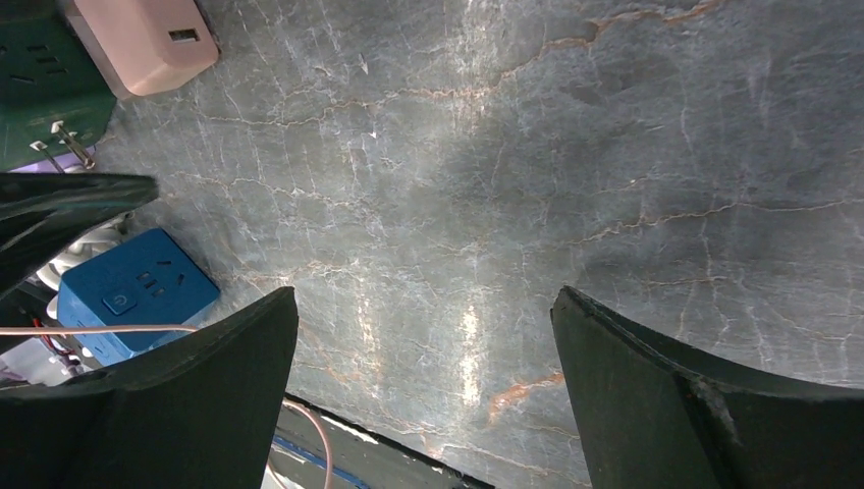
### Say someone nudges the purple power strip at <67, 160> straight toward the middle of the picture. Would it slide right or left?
right

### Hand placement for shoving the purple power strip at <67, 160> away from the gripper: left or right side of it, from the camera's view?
right

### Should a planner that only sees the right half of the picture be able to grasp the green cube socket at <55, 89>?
no

